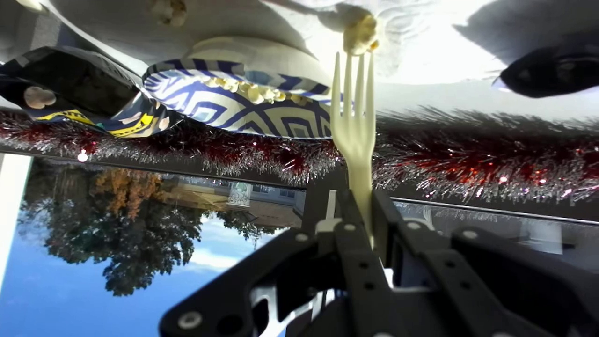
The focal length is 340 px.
the pale yellow fork near 356,135 camera range: 0.167 metres.
distance from camera to the bowl near 300,114: 0.270 metres.
camera depth of the surface at 556,123: 0.290 metres.
nearer the camera, the surface at 281,103 or the surface at 547,95: The surface at 547,95.
